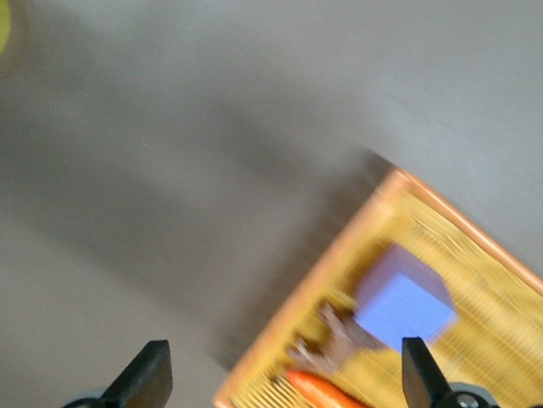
The along-axis distance from the fingertips to the brown basket near [520, 342] works out to 0.209 metres.
To grasp the brown basket near [520, 342], the jaws have to slide right.
